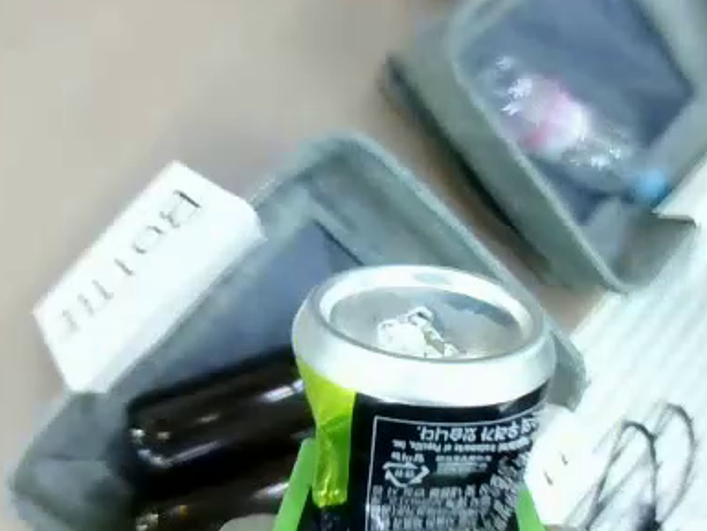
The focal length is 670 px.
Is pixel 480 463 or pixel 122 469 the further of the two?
pixel 122 469

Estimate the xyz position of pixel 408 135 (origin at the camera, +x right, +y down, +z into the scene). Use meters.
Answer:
(0.042, -0.100, 0.502)

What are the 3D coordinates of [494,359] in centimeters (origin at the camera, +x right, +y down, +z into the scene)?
(2.3, 1.5, 10.7)

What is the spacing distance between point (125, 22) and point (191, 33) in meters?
0.047

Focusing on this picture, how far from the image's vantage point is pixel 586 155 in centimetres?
50.3

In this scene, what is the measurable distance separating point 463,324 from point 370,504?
0.039 meters

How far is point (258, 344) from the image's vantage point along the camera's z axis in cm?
42.0

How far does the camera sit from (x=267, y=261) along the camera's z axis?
422 millimetres

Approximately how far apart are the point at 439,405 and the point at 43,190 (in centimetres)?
35.5

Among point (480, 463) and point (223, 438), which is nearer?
point (480, 463)

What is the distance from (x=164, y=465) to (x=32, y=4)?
31.1 cm

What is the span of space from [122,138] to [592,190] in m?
0.354

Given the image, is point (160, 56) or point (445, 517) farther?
point (160, 56)

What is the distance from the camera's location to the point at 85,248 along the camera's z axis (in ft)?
1.293

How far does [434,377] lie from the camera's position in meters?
0.104

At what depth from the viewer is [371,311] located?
0.127m

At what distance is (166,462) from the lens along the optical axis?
373 millimetres

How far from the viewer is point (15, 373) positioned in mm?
369

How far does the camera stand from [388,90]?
49.8 cm

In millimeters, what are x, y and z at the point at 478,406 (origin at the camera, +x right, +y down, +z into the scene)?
(20, 22, 103)

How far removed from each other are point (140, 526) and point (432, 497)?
322 mm
